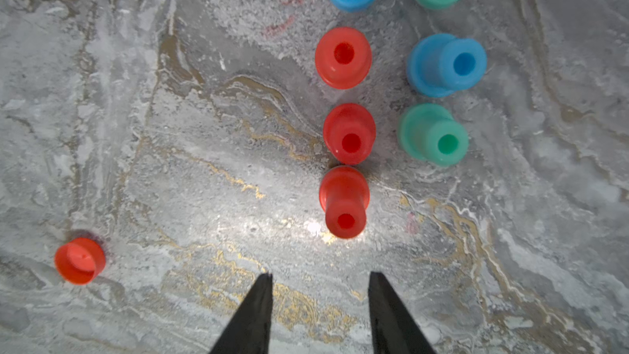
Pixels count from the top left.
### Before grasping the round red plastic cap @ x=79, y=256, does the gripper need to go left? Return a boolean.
True

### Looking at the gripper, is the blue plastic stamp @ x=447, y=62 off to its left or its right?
Right

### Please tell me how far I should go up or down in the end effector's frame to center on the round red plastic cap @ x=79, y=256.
Down by 4.6 cm

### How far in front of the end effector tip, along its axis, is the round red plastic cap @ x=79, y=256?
Approx. 5.2 cm

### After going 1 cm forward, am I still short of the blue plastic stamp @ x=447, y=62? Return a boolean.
True

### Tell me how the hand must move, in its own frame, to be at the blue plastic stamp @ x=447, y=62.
Right by 4.4 cm, up by 6.9 cm, forward by 3.4 cm

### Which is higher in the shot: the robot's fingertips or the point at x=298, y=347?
The robot's fingertips

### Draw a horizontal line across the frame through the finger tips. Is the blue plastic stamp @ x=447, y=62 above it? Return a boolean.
True

